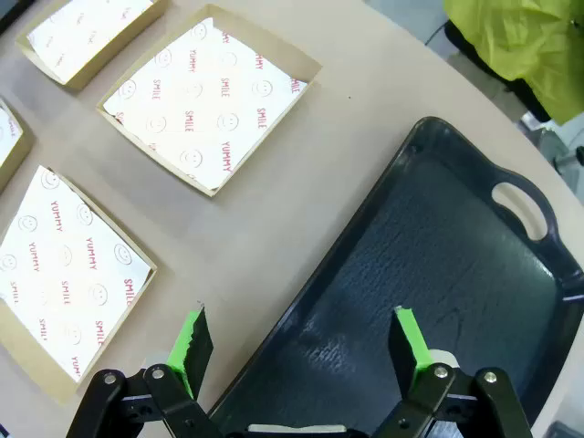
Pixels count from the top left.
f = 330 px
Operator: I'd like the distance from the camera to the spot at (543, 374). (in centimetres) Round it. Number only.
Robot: 25
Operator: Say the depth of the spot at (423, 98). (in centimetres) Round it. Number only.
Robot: 30
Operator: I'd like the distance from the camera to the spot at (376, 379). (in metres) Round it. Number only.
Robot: 0.24
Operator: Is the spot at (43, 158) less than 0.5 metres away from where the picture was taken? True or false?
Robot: True
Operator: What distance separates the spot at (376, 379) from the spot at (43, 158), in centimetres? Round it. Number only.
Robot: 35
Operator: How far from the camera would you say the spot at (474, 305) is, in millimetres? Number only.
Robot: 263
